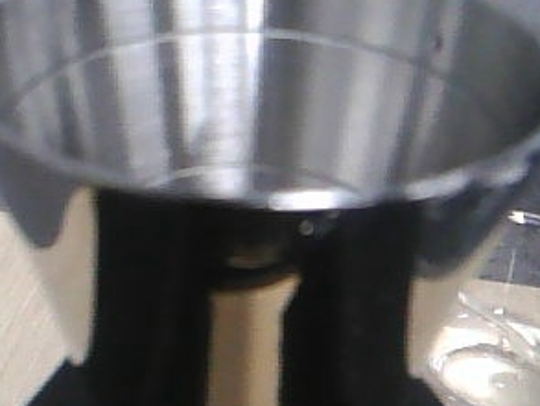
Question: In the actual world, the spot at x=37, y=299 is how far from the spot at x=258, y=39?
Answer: 9.0 inches

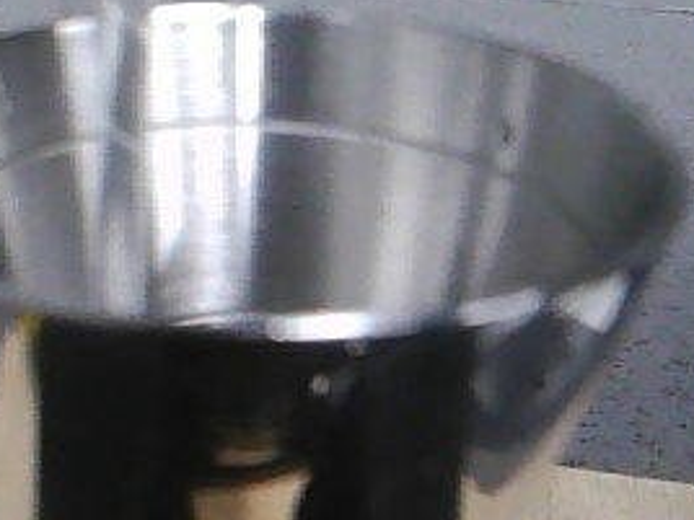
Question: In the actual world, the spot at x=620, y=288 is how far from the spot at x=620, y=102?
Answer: 0.9 inches

